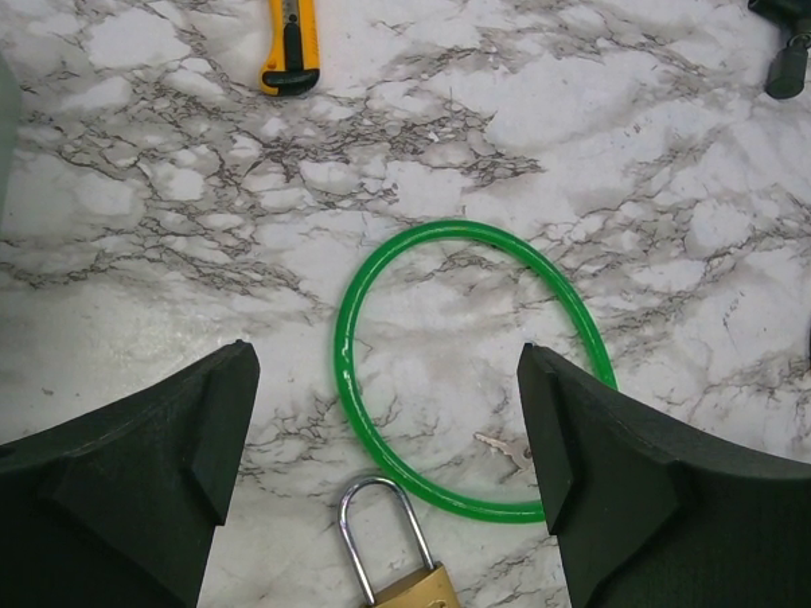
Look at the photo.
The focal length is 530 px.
Does the yellow utility knife at (291, 70) lie left or right of the jaws? left
Would the hand remain short of the yellow utility knife at (291, 70) following a 40cm forward move along its axis? no
how much do we shift the wrist sideways to center the fingers on the padlock at (425, 588) right 1.6cm
I'd like the distance from the camera to the padlock at (425, 588). 31.5cm
